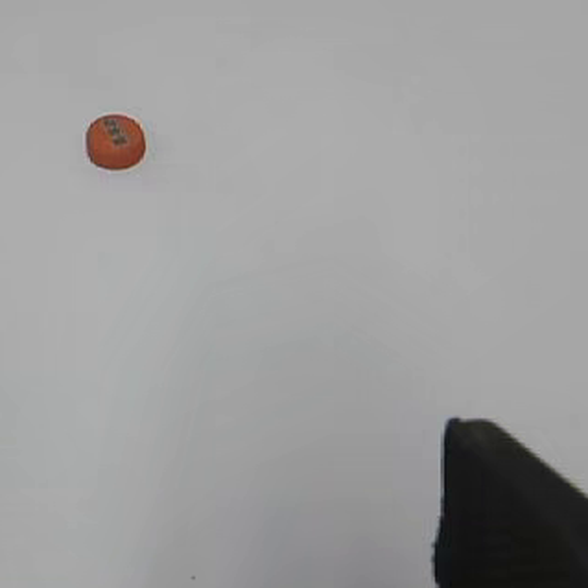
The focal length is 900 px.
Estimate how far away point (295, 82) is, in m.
0.50
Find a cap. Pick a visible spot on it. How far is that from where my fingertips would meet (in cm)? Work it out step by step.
Where the fingertips would meet: at (211, 497), depth ~ 12.1 cm
Cap: at (113, 142), depth ~ 45.6 cm
Ahead = object depth - fingertip depth = 45.6 - 12.1 = 33.5 cm
Right of the fingertips ~ -5.3 cm
Down from the fingertips ~ -10.9 cm
Total distance = sqrt(ahead**2 + right**2 + down**2) = sqrt(33.5**2 + (-5.3)**2 + (-10.9)**2) = 35.6 cm
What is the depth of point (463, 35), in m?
0.53
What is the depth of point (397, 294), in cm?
41.7
